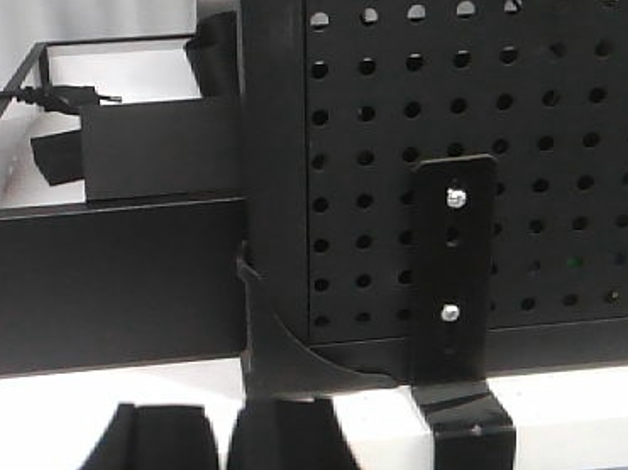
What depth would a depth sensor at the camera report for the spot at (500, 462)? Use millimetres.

Roughly 312 millimeters

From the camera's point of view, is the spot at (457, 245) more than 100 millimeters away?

Yes

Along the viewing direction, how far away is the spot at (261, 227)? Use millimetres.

Roughly 296 millimeters

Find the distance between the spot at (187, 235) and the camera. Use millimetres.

Roughly 327 millimeters

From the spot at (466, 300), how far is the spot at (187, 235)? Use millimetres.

Roughly 109 millimeters

